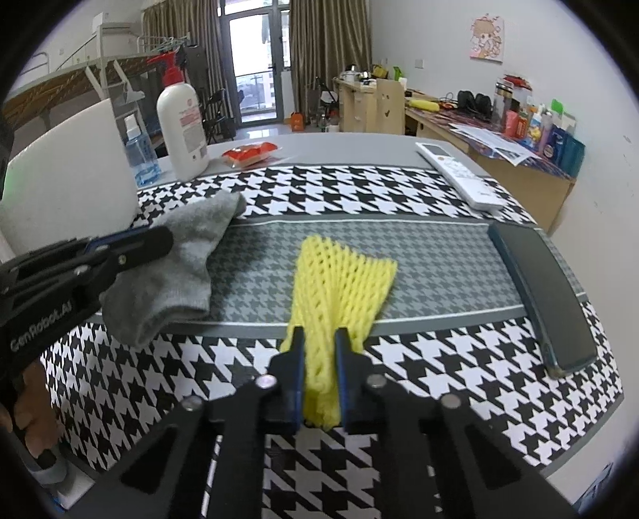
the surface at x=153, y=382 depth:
116 mm
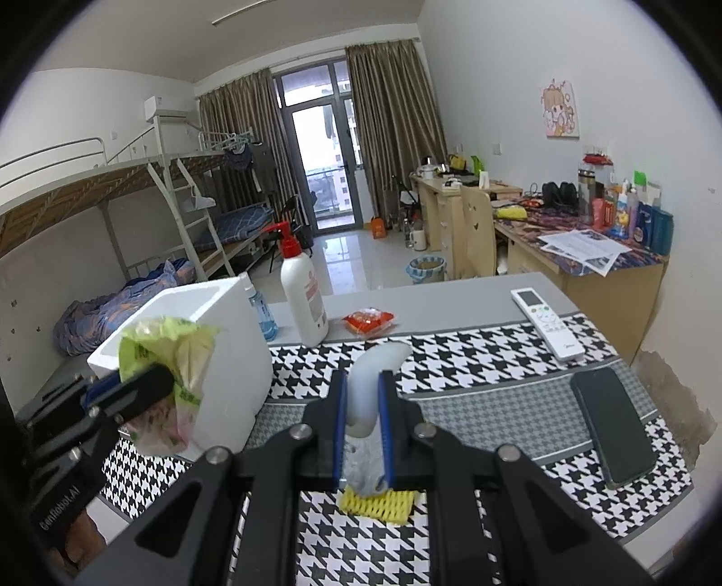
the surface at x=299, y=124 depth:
3243 mm
